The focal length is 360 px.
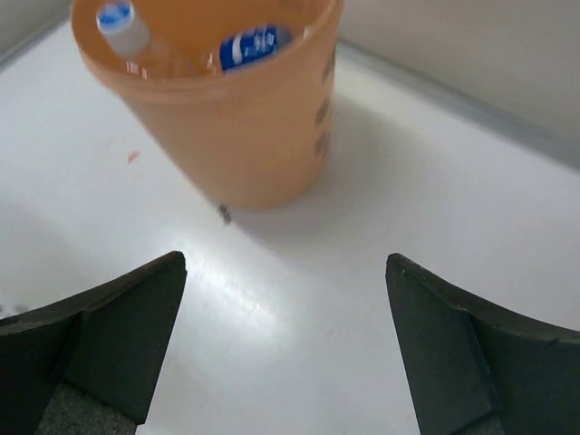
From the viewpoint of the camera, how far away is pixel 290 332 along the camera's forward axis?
0.410 m

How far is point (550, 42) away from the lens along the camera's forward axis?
401 mm

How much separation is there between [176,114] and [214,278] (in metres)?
0.232

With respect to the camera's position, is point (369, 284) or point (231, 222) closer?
point (369, 284)

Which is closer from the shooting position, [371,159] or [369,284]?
[369,284]

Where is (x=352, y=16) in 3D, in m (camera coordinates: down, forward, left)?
(-0.310, 0.552, -0.084)

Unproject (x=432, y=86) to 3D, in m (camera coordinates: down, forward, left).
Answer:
(-0.197, 0.541, -0.206)

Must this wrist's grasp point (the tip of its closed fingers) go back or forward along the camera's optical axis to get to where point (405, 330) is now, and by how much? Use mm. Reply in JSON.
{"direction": "back", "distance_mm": 28}

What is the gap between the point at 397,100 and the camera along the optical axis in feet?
1.764

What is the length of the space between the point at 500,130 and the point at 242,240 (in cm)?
39.2

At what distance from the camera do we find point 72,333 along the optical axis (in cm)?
7.6

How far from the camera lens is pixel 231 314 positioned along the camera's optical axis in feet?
1.391

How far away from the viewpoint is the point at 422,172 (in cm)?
48.1

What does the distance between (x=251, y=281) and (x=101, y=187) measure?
27.6cm

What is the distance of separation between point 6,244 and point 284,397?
1.442 ft

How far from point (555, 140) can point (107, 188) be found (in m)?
0.640

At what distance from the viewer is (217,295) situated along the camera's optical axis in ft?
1.429

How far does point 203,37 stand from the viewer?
0.431 meters

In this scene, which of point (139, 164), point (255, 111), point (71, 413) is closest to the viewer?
point (71, 413)

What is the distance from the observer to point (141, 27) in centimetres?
26.9

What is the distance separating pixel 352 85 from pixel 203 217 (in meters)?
0.307

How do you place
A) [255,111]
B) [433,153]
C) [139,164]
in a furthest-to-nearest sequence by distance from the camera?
[139,164] > [433,153] > [255,111]

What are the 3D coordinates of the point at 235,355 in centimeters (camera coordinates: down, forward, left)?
(16.1, 40.4, 7.2)

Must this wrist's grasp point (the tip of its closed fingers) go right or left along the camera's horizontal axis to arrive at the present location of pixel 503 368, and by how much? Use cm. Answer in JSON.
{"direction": "right", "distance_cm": 4.3}

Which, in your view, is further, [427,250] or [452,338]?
[427,250]

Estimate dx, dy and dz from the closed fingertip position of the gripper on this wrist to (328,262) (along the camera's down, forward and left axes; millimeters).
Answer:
(40, 292, -43)

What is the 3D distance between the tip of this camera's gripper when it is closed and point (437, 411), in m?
0.078
